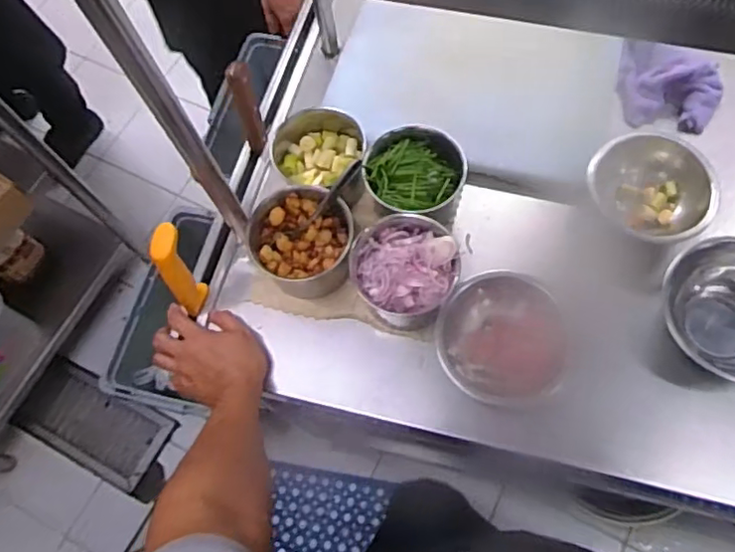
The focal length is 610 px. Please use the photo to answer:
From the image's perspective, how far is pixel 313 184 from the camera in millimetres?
780

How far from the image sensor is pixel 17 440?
1673 mm

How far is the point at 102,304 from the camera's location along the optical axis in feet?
5.823

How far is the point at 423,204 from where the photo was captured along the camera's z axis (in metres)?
0.739

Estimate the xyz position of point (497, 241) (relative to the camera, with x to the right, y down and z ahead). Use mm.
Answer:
(177, -48, 815)

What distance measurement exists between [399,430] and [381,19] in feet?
3.387

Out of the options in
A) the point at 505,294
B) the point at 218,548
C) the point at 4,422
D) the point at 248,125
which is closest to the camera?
the point at 218,548

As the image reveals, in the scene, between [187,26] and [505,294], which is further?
[187,26]

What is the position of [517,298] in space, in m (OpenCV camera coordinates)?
(0.185, 0.028, 0.733)

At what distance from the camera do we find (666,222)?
76.7 cm

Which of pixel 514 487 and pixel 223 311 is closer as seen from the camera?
pixel 223 311

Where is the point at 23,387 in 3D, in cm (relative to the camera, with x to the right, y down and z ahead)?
(-85.4, 27.6, 156.7)

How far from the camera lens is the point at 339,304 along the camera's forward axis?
77.9 centimetres

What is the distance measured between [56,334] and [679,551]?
5.391 feet

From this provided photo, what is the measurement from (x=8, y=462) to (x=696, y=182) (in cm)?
174.7

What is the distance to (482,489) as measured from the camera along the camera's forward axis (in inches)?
60.83

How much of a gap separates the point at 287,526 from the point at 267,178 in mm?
526

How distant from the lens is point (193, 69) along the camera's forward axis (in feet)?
5.018

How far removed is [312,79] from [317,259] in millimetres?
338

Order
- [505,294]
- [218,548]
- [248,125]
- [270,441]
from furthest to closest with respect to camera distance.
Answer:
[270,441] > [248,125] > [505,294] > [218,548]

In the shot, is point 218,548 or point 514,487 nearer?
point 218,548

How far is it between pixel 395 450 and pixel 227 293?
91.0cm

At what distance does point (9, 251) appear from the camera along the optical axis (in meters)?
1.534
